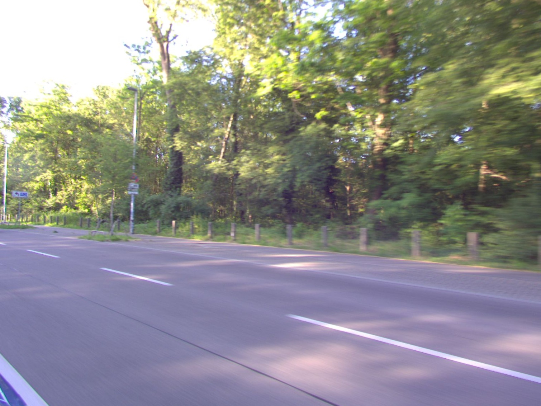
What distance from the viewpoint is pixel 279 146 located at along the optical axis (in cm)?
2012

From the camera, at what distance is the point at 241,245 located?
15.6 m

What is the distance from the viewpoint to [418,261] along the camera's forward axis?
10744 mm

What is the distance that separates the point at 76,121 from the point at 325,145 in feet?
124

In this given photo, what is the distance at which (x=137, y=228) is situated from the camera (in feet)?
79.9

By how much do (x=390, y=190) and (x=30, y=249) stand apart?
50.3 feet

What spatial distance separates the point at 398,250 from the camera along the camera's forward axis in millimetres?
11916

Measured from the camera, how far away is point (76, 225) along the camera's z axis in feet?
98.5

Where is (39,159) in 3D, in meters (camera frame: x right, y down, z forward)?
(-26.79, -4.94, 41.92)

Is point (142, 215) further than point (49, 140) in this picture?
No

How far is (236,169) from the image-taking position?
2551cm

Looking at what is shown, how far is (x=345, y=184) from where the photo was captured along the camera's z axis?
19.3m

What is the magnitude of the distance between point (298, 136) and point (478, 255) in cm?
1208

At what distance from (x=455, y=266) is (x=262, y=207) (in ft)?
48.1

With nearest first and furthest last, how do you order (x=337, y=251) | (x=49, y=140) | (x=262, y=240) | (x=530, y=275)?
(x=530, y=275) < (x=337, y=251) < (x=262, y=240) < (x=49, y=140)

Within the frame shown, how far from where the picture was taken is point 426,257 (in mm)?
11107

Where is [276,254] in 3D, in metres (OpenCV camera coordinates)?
(0.20, 1.64, 11.62)

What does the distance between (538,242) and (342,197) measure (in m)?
10.8

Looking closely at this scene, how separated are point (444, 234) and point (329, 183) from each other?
817cm

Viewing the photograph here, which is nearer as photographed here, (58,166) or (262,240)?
(262,240)

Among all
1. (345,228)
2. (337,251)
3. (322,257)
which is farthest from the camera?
(345,228)

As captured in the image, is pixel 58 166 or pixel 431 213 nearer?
pixel 431 213

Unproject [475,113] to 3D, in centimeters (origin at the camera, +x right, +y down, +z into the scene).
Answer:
(495, -208, 852)
